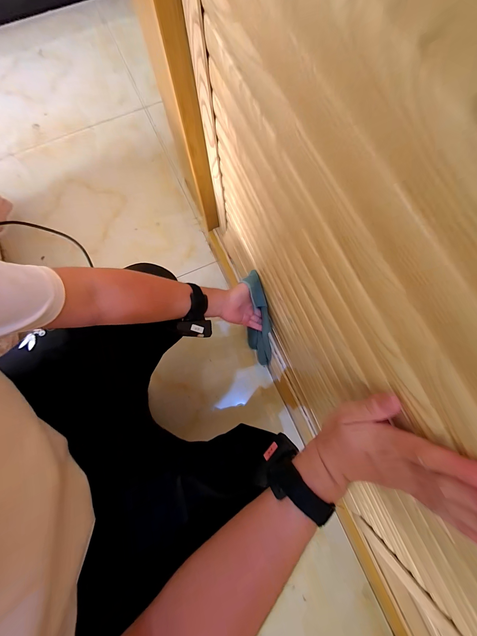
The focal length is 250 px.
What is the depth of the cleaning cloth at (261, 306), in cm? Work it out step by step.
Opposite edges: (253, 269), (263, 366)
Real size ≈ 25.6 cm
Size in the image = √((263 - 253)² + (366 - 269)²) = 98 px
Distance = focal length · real size / size in the image = 250 · 25.6 / 98 = 65.3 cm
